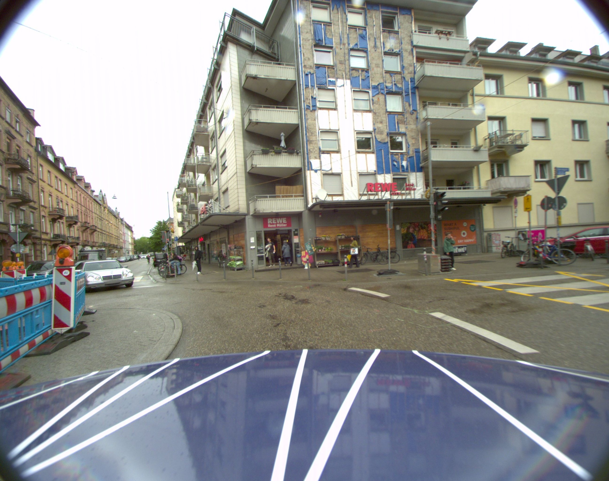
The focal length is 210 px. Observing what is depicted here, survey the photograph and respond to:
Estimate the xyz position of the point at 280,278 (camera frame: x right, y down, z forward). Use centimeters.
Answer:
(-121, 175, 1050)

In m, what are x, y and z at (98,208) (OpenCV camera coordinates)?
(-52.89, -8.77, 54.67)

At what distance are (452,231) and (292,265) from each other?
36.9ft

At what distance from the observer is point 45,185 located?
28121 millimetres

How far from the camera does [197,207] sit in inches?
1002

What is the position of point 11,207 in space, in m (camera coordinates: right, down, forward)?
(-29.14, -3.46, 21.19)

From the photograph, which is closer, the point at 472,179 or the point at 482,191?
the point at 482,191

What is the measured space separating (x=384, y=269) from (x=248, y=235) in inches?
327

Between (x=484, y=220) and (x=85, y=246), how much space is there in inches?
2404

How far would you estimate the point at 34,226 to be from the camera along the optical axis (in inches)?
882

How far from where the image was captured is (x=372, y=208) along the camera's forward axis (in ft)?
39.4

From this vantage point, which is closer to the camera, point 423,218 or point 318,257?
point 318,257

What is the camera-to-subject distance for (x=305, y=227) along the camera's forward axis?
13093 millimetres

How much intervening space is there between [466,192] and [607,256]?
688cm

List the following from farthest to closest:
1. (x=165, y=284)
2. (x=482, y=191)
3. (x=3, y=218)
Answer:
1. (x=3, y=218)
2. (x=482, y=191)
3. (x=165, y=284)

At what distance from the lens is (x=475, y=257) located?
13690 millimetres

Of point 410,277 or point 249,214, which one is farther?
point 249,214

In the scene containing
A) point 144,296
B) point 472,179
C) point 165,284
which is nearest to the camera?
point 144,296

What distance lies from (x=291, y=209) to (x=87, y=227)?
5018 centimetres

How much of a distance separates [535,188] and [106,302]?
26833 mm

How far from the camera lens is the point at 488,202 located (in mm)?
13272

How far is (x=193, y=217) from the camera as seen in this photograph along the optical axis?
2920 cm

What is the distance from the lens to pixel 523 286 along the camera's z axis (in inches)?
255
